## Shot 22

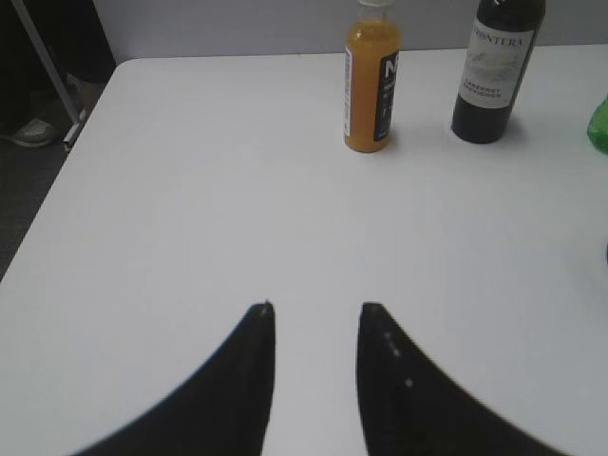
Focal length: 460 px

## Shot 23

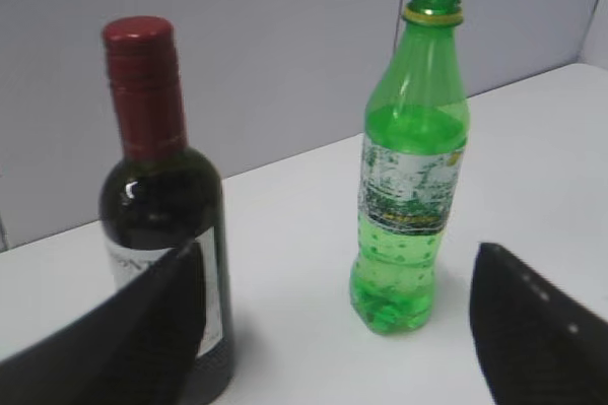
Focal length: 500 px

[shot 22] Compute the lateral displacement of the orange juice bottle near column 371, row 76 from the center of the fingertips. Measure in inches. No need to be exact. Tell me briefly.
Around 2 in to the right.

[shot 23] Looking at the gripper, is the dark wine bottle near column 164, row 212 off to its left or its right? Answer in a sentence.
Pretty sure it's left.

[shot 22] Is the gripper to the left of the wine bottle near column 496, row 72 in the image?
Yes.

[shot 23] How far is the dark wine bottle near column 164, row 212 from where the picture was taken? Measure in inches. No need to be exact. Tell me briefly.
Estimated at 8 in.

